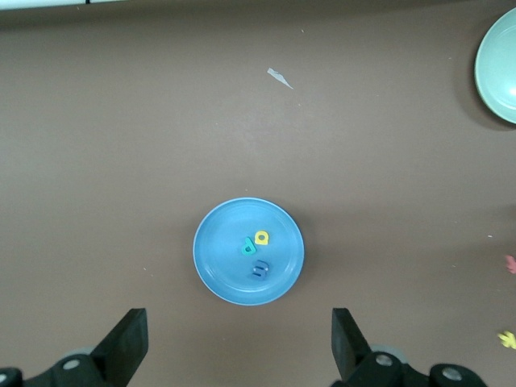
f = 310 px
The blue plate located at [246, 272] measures 7.8in across.
